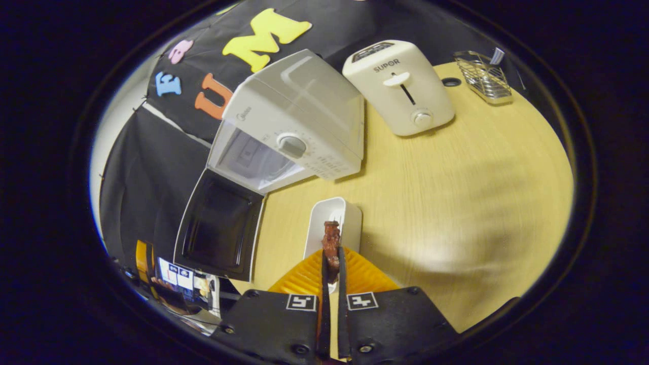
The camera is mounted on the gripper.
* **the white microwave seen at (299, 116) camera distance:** 0.18m
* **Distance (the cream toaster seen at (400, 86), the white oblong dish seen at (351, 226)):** 0.22m
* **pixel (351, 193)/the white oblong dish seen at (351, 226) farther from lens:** Pixel (351, 193)
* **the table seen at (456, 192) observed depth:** 0.15m
